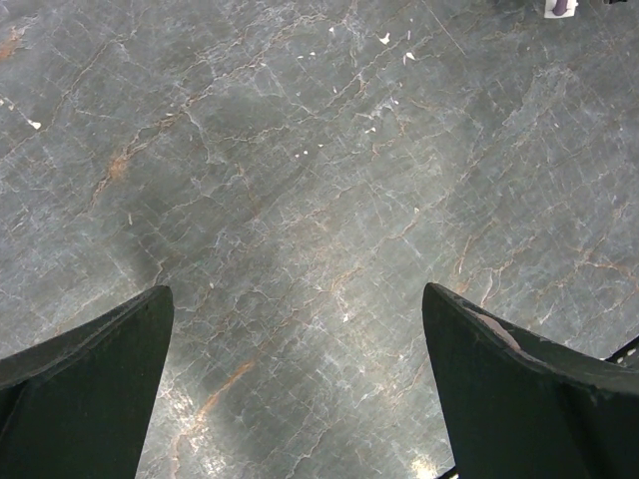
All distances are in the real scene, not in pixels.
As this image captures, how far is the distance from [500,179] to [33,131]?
0.36m

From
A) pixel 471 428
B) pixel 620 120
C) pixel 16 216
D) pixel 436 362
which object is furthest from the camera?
pixel 620 120

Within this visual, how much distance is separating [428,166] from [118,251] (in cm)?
25.0

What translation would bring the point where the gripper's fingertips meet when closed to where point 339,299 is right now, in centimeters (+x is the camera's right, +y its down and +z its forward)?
(2.4, 2.8, 18.8)

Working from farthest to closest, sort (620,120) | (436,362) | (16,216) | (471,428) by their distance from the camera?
(620,120) > (16,216) > (436,362) > (471,428)

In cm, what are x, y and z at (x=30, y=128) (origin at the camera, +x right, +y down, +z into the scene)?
(-18.9, -7.3, 27.2)

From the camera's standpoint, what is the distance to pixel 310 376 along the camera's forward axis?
0.33m

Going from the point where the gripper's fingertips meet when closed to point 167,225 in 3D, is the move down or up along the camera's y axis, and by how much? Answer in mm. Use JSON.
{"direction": "up", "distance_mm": 29}

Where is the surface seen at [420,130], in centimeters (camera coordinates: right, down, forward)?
(8.4, -9.1, 36.2)

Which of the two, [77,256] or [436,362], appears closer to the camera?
[436,362]

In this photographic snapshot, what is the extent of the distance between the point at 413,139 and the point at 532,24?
168 millimetres

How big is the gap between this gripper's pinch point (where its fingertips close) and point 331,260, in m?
0.19

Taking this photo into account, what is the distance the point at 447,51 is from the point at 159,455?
1.278 feet

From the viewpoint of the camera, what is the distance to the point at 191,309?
0.30m

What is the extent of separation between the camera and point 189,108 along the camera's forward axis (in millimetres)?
304

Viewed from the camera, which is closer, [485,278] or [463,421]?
[463,421]

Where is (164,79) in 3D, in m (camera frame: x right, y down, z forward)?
(-0.110, -0.113, 0.299)

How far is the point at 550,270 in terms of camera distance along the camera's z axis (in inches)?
15.84

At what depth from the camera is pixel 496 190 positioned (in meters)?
0.39

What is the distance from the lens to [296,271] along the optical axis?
0.33 meters

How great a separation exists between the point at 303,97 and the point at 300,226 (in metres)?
0.10

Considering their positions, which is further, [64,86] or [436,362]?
[64,86]

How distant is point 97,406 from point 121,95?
25.5 centimetres

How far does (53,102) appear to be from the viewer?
0.907 ft

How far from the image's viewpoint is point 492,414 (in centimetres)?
9.6

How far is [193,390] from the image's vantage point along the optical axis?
0.30m

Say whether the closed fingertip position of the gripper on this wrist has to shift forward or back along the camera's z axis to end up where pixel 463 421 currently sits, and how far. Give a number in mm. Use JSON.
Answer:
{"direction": "back", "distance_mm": 35}
